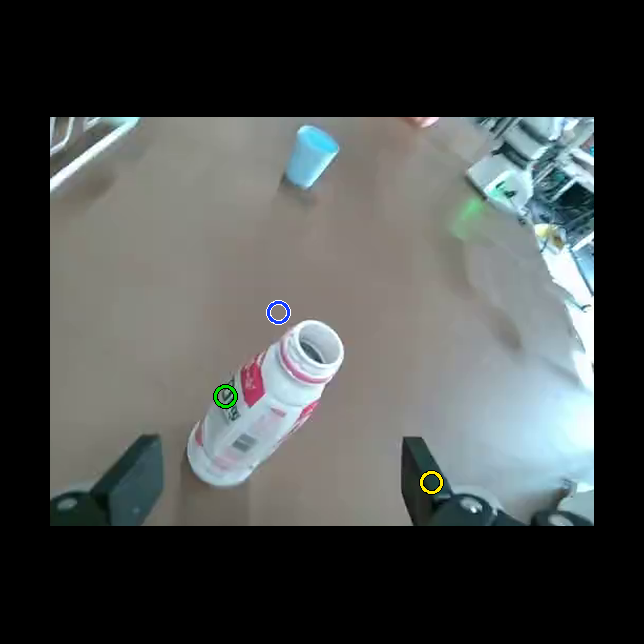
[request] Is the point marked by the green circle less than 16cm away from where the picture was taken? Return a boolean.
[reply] false
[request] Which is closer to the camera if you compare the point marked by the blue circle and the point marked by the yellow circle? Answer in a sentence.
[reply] Of the point marked by the yellow circle and the point marked by the blue circle, the one nearer the lens is the point marked by the yellow circle.
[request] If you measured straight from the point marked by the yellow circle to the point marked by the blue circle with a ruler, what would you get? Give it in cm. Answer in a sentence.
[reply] The point marked by the blue circle lies at a distance from the point marked by the yellow circle of about 42.5cm.
